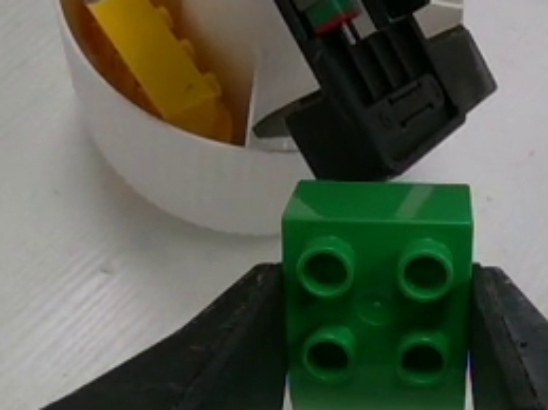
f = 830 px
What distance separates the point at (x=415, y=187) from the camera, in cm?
~14.8 centimetres.
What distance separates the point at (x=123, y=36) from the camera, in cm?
~28.9 centimetres.
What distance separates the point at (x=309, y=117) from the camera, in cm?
~16.4 centimetres.
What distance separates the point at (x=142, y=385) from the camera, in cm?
~9.4 centimetres.
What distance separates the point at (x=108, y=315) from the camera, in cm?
~34.2 centimetres.
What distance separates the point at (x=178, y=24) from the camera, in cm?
~30.5 centimetres.
